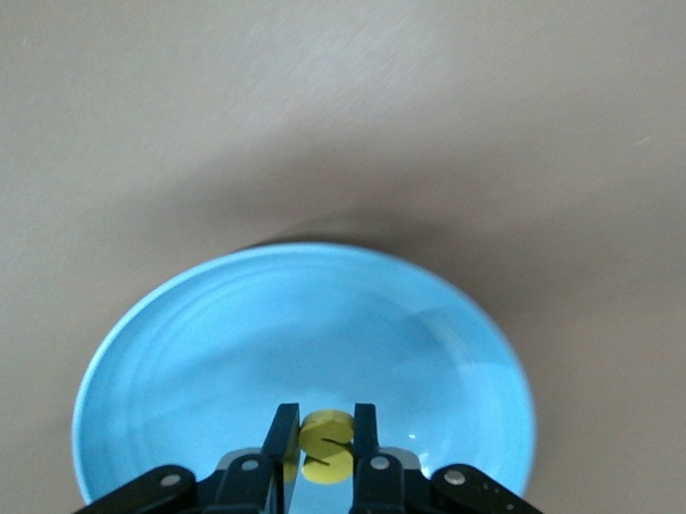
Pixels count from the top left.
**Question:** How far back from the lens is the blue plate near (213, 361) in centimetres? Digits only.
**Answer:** 19.9

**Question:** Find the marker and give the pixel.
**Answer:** Not in the image.

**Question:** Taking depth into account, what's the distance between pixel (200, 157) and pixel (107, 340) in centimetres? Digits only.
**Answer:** 8.1

